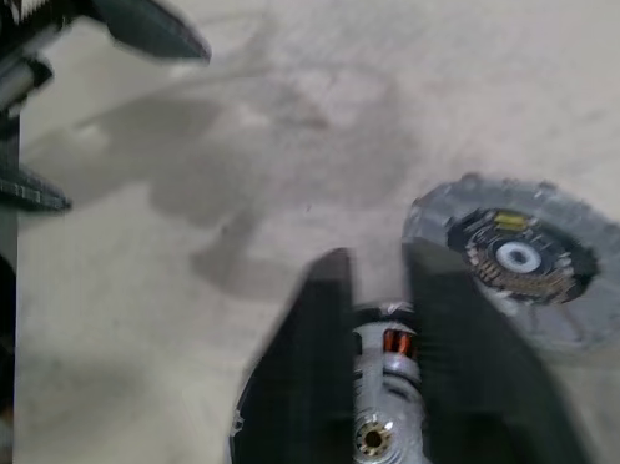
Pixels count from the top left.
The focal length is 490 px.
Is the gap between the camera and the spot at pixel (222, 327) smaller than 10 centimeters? Nope
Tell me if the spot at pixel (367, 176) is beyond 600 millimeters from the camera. Nope
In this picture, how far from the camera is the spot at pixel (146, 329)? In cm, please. 22.8
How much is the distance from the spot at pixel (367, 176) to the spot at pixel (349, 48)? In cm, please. 11.9
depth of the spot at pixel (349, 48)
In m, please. 0.325
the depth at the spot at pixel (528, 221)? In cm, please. 18.4
